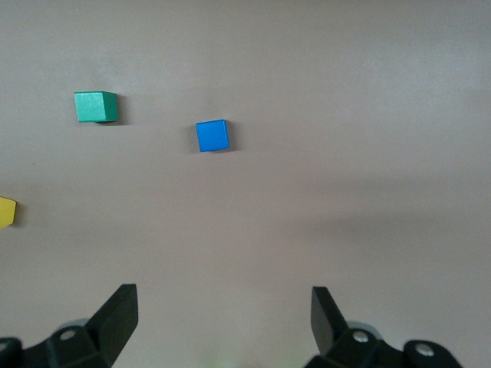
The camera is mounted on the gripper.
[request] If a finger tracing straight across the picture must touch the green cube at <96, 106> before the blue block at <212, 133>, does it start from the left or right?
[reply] left
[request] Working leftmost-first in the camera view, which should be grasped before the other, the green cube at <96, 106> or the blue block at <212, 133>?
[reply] the green cube
